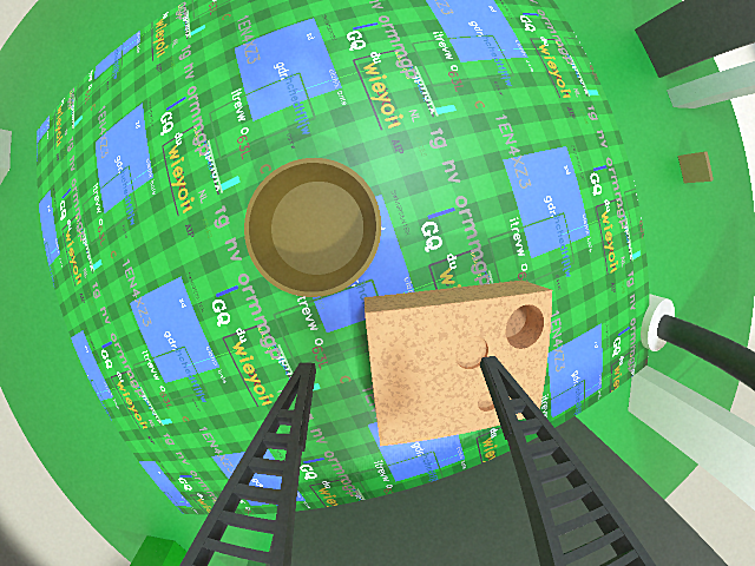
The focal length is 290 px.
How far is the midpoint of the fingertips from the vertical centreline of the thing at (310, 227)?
7.7 centimeters

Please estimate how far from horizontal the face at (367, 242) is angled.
72 degrees

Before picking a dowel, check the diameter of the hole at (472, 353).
3.3 centimeters

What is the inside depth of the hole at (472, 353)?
0.5 centimeters

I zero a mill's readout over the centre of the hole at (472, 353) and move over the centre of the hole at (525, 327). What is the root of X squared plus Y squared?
5.8 centimeters

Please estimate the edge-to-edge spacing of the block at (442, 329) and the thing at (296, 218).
2.3 centimeters

